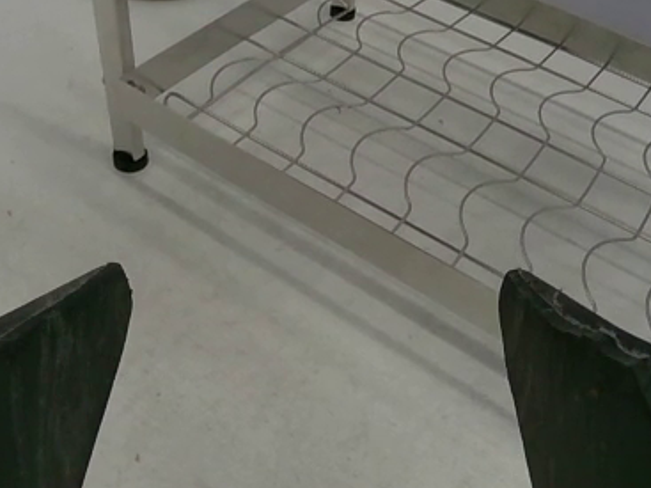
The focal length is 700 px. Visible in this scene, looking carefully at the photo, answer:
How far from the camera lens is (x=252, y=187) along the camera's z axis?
1.312 feet

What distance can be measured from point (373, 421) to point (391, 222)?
0.141 m

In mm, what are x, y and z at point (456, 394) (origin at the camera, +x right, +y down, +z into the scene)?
(71, 81, 376)

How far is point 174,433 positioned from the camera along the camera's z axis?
0.349 metres

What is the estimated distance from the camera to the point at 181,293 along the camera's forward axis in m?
0.405

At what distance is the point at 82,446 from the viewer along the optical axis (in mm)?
129

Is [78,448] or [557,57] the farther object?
[557,57]

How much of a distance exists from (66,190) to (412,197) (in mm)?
228

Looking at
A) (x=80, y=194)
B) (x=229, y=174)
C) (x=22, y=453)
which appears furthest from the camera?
(x=80, y=194)

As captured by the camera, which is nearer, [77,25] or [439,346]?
[439,346]

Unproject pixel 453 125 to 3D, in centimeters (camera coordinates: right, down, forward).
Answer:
(9.8, -9.1, 52.8)

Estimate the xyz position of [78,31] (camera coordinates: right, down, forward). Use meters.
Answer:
(-0.205, -0.178, 0.573)

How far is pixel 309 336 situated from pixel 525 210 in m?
0.183

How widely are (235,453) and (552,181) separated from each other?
0.969 feet

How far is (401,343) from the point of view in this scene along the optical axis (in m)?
0.395

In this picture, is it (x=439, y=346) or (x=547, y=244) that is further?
(x=547, y=244)

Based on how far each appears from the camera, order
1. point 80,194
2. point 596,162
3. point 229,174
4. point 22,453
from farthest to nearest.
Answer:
point 596,162 > point 80,194 > point 229,174 > point 22,453

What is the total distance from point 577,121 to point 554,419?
0.478 meters

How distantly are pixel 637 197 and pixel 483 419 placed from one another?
0.741ft

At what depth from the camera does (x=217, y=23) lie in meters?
0.475

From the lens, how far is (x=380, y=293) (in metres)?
0.417

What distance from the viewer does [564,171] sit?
19.85 inches

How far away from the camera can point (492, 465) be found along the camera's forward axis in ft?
1.152
